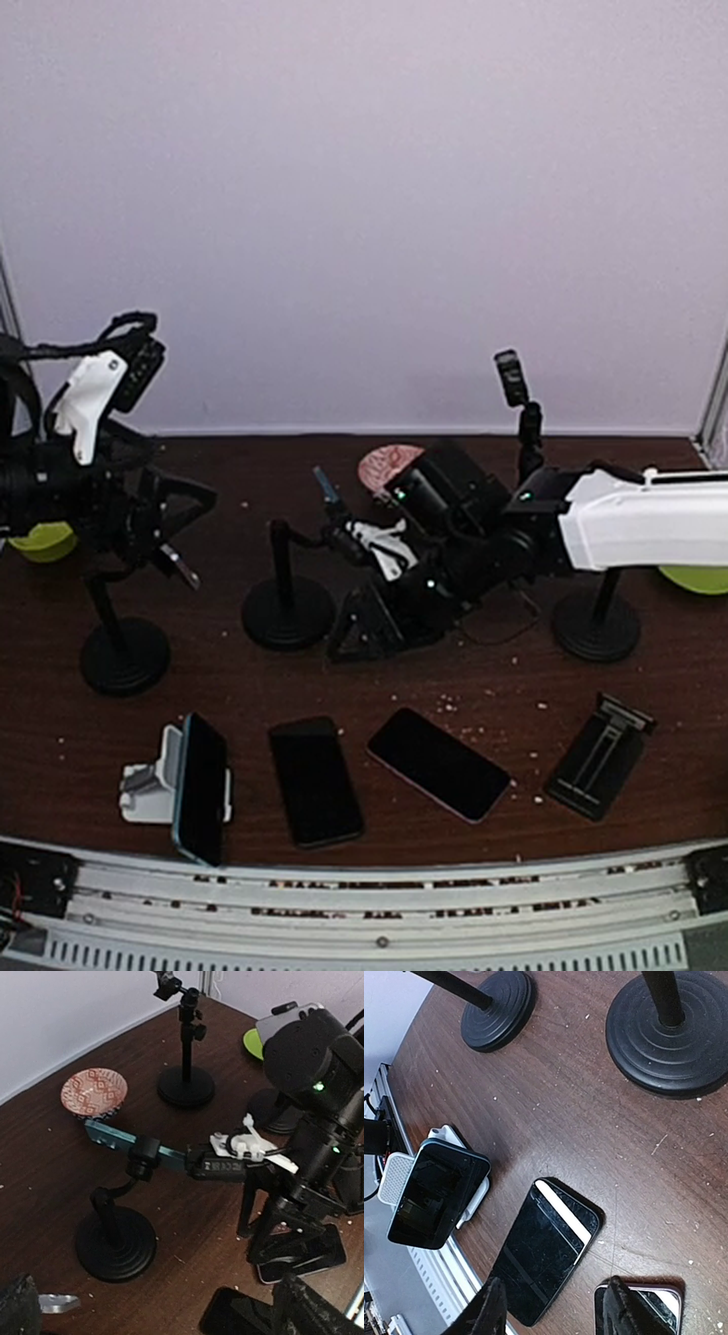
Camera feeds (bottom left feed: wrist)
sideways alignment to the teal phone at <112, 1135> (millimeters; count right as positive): -45
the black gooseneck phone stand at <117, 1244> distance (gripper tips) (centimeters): 31.4
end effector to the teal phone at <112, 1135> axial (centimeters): 22.7
